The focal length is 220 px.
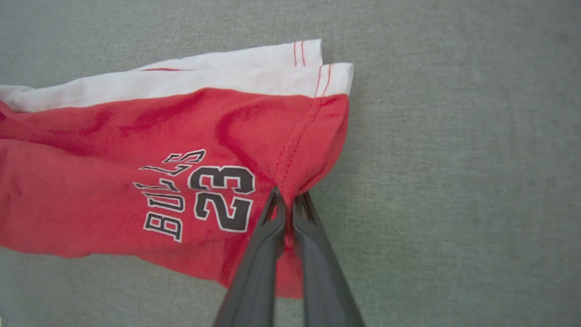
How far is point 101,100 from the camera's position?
170 millimetres

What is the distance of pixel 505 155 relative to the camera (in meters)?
0.12

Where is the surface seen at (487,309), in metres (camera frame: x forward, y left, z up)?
(0.104, -0.097, -0.072)

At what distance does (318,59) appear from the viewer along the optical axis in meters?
0.14

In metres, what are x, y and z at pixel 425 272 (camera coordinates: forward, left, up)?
(0.114, -0.070, -0.057)

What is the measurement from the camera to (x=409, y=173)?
127 millimetres

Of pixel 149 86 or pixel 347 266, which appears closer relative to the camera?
pixel 347 266

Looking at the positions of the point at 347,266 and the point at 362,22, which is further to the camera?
the point at 362,22

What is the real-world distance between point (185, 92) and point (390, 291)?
0.17m

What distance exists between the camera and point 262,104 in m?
0.14

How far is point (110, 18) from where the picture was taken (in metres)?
0.21

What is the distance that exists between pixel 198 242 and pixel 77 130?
13.5 centimetres

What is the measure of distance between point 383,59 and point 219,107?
0.369ft

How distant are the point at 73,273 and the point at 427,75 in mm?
290

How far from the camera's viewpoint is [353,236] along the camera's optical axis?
125 millimetres

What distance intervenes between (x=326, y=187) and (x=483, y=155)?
0.09 metres

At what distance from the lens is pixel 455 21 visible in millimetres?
149

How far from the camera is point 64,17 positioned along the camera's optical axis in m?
0.23

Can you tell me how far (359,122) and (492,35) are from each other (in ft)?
0.36

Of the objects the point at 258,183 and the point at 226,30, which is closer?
the point at 258,183

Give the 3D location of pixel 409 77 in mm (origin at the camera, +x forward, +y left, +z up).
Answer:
(141, -77, 54)
